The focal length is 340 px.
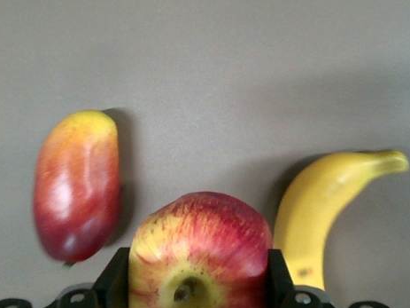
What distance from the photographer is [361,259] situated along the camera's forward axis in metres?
0.275

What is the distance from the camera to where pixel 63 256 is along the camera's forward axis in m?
0.271

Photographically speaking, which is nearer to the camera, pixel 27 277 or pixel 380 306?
pixel 380 306

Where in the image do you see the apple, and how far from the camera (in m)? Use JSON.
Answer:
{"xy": [195, 272], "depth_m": 0.135}

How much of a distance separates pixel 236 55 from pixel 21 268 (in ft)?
0.906

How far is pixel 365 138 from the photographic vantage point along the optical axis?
26.5 centimetres

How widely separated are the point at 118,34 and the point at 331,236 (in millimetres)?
244

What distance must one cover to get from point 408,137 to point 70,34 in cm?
29.1

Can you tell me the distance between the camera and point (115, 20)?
0.290 meters

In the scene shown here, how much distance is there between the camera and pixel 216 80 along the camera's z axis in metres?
0.280

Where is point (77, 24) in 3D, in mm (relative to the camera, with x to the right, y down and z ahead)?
(-109, -111, 295)

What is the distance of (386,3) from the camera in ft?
0.826

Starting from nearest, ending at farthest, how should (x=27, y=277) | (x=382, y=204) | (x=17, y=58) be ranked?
1. (x=382, y=204)
2. (x=17, y=58)
3. (x=27, y=277)

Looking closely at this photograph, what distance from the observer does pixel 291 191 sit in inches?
10.06

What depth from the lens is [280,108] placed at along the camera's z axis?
0.898ft

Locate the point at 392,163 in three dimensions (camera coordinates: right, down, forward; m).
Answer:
(0.135, 0.007, 0.241)

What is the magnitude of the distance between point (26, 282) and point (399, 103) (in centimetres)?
36.3

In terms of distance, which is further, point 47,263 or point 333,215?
point 47,263
